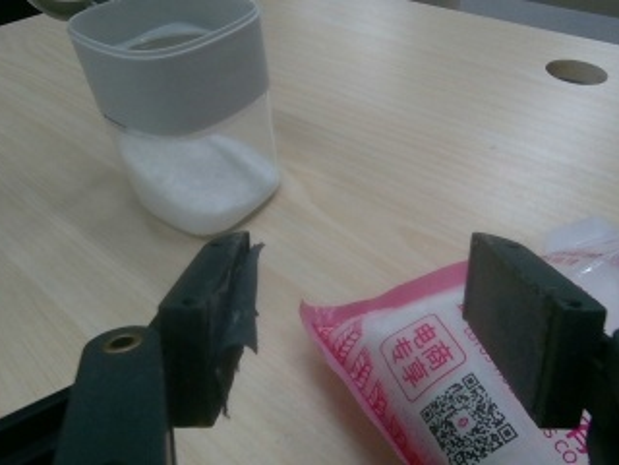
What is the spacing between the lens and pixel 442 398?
0.414 feet

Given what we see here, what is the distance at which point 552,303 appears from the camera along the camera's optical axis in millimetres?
69

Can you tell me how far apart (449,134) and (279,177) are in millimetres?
127

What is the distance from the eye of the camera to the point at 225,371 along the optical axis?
0.257ft

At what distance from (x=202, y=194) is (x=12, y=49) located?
36.9 centimetres

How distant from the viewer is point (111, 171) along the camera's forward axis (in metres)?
0.283

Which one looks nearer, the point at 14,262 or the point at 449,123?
the point at 14,262

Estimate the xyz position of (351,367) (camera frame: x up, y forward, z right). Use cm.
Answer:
(-5.2, 16.3, 1.6)

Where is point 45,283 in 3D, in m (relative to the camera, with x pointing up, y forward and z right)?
(-0.026, 0.218, -0.135)

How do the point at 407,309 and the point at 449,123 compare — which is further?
the point at 449,123

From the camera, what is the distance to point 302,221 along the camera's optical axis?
0.242 m

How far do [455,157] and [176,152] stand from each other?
179 mm

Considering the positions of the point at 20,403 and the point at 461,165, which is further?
the point at 461,165

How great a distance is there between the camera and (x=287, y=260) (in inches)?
8.72

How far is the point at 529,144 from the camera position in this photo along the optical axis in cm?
28.6

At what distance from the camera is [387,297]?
16.8 centimetres

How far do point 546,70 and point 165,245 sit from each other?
0.351m
